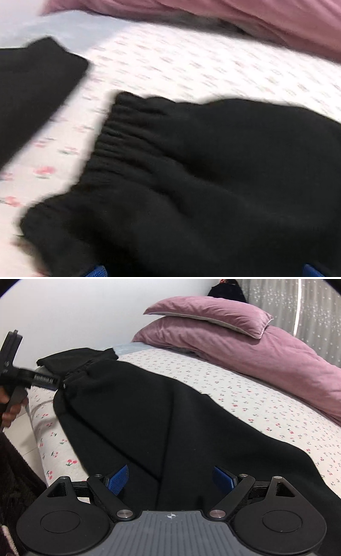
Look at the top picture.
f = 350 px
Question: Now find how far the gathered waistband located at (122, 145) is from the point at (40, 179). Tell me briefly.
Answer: Roughly 10.5cm in a straight line.

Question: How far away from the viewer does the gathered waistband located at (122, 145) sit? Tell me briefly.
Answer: Roughly 18.1cm from the viewpoint.

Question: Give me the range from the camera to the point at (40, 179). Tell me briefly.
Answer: Roughly 25.0cm from the viewpoint.

